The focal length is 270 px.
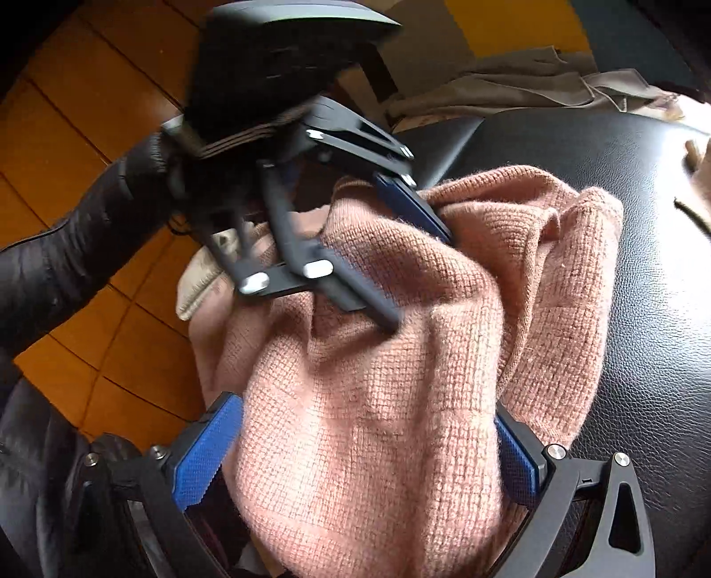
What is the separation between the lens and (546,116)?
0.689 ft

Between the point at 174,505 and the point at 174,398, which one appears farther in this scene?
the point at 174,398

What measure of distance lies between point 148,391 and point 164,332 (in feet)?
0.92

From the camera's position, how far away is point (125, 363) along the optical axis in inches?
33.07

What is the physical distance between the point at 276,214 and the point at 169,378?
1.23 meters

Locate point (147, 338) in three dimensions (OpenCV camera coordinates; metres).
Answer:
(-0.918, 0.140, 0.941)

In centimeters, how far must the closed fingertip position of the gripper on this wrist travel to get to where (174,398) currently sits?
123.0

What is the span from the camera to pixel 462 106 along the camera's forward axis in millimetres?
506

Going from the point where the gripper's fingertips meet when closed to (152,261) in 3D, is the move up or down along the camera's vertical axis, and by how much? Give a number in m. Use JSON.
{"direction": "up", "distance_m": 0.244}

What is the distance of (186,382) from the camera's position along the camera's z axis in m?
1.03

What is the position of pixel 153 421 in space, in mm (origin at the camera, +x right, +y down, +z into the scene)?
(-890, 509, 877)

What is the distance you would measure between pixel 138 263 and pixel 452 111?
1344mm

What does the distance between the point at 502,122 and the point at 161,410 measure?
1.43 m

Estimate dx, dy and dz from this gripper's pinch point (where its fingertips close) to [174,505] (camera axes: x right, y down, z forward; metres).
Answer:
(-0.044, 0.011, -0.088)

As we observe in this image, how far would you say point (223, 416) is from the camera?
0.291 ft

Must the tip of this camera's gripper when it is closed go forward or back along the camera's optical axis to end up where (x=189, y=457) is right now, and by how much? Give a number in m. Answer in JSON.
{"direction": "back", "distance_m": 0.069}

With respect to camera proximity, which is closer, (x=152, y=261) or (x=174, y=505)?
(x=174, y=505)

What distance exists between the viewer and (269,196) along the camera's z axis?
11.4cm

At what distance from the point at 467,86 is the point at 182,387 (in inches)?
60.20

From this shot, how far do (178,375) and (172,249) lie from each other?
0.59 m

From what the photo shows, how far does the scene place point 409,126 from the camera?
24.88 inches

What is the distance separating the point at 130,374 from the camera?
84.9 centimetres

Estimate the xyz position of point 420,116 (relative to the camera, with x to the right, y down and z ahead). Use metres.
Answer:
(0.193, -0.559, 0.642)

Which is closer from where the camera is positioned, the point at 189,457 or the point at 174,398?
the point at 189,457

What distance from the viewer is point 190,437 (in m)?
0.07
